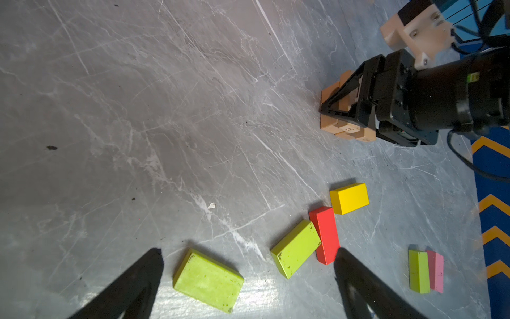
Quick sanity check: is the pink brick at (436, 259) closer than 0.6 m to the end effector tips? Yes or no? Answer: Yes
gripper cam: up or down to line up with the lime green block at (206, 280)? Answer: down
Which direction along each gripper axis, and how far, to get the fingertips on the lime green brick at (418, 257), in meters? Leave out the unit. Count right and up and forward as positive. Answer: +0.292, -0.192, +0.135
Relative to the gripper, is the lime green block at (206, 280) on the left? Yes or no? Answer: Yes
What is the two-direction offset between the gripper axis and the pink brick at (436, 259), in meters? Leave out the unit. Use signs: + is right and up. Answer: +0.344, -0.214
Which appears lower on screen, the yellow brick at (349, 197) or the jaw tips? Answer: The jaw tips
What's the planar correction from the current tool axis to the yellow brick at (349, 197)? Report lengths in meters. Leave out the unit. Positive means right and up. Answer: +0.144, -0.073
